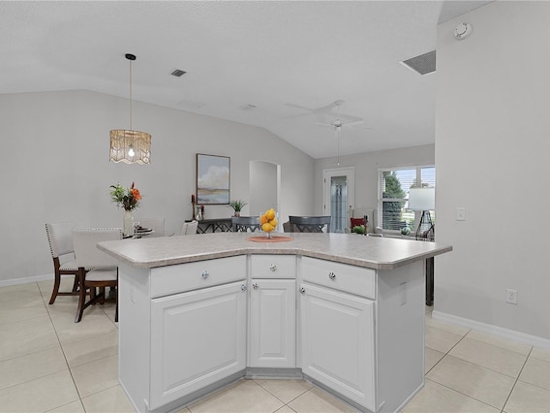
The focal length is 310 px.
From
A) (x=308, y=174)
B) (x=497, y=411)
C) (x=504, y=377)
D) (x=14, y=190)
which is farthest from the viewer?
(x=308, y=174)

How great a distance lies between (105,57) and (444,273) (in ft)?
14.4

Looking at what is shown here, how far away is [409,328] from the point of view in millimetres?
1744

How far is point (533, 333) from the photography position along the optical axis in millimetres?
2450

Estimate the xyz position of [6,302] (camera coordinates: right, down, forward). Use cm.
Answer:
(-299, 108, 361)

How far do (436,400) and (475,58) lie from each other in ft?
9.19

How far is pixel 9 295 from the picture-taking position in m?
3.89

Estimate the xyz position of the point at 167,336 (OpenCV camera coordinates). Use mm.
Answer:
(-551, 668, 1623)

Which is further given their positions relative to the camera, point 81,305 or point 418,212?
point 418,212

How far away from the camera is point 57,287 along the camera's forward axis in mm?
3506

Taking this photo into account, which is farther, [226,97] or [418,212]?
[418,212]

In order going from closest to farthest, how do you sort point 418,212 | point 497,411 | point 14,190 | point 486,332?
point 497,411
point 486,332
point 14,190
point 418,212

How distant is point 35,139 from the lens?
444 cm

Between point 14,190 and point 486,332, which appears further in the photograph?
point 14,190

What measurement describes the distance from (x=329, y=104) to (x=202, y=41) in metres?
2.54

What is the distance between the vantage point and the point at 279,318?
192cm

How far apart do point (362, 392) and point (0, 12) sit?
147 inches

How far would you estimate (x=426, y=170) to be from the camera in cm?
642

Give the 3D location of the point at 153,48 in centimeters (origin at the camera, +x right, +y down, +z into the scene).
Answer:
(-133, -172, 348)

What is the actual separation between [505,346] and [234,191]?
5.01 m

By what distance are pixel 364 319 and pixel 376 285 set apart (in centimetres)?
19

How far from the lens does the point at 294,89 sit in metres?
4.72

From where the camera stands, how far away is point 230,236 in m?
2.60
